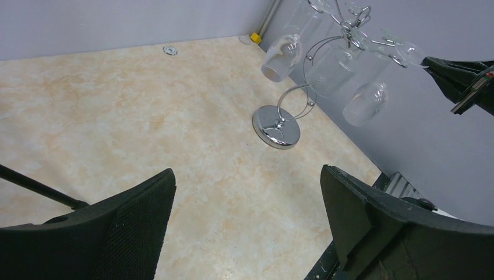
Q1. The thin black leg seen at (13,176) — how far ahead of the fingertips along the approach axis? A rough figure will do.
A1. 0.08 metres

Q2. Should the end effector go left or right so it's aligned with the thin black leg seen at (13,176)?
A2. left

